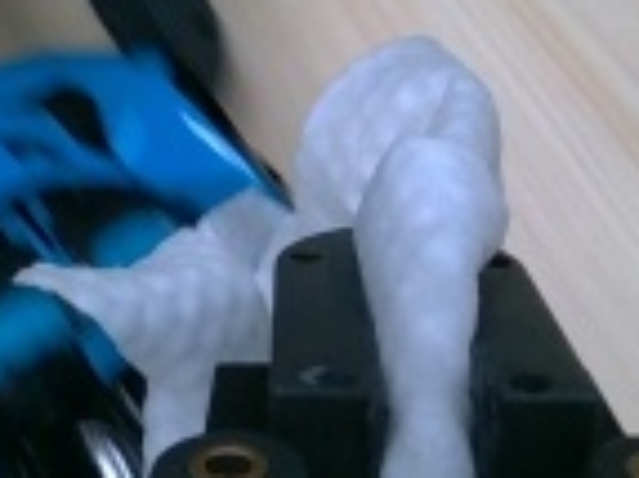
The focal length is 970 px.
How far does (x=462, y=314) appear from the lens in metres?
0.08

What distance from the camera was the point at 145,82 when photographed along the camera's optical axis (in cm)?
14.5

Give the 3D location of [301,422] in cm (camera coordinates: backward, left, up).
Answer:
(-7.0, 0.1, -1.3)

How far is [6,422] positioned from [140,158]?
0.04m

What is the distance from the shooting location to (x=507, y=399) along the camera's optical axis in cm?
7.0

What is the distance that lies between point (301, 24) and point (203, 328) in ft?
0.33

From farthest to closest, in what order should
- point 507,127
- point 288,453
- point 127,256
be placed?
1. point 507,127
2. point 127,256
3. point 288,453

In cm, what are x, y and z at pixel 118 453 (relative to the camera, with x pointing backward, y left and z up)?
(-10.4, 2.2, -2.3)

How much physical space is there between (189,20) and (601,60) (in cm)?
8.1

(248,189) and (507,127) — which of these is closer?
(248,189)

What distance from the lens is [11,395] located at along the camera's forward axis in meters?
0.11

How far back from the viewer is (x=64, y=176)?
0.447ft

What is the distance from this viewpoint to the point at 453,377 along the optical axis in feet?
0.26

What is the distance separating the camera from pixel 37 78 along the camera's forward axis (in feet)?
0.48

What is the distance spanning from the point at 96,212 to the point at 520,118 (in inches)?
3.20

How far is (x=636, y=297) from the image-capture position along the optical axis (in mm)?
163

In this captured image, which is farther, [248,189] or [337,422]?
[248,189]
